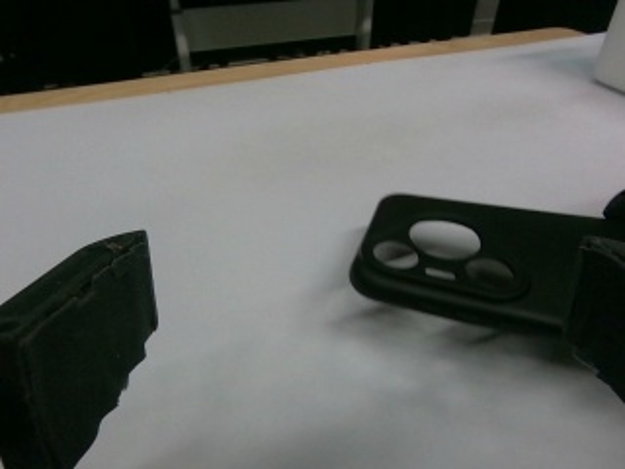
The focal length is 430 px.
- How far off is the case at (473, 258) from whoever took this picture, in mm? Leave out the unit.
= 178
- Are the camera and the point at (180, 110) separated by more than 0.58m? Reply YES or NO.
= NO
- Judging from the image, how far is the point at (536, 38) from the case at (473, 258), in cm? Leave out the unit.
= 53
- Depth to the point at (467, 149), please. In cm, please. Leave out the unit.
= 30
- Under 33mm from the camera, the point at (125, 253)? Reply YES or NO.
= NO
